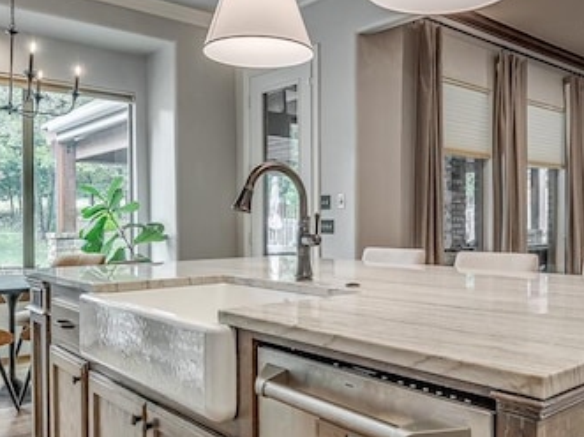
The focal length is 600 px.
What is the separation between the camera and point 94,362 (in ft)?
6.58

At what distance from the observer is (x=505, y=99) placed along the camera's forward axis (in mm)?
5088

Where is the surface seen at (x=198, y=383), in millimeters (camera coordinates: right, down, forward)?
(-203, 369, 1355)

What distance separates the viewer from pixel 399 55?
174 inches

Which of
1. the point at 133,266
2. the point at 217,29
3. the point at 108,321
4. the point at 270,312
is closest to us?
the point at 270,312

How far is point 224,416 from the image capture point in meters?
1.34

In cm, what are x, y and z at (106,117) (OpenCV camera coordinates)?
(-169, -94, 581)

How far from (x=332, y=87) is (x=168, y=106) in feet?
5.33

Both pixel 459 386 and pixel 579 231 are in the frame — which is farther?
pixel 579 231

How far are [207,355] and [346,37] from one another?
11.5 feet

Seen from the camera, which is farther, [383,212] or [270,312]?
[383,212]

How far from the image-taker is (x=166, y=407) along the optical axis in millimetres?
1593

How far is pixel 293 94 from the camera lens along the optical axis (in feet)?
16.1

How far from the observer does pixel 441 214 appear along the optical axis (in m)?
4.44

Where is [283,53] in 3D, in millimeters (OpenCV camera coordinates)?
(-27, -697, 2567)

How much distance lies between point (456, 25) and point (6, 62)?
3.59 metres

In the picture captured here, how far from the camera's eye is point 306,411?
1096 millimetres

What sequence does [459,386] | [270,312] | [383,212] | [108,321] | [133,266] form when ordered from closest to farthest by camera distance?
[459,386]
[270,312]
[108,321]
[133,266]
[383,212]

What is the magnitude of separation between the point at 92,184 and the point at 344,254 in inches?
102

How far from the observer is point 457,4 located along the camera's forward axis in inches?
79.0

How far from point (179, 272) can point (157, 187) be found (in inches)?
128

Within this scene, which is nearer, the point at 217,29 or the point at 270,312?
the point at 270,312

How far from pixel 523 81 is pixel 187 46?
3.01 m
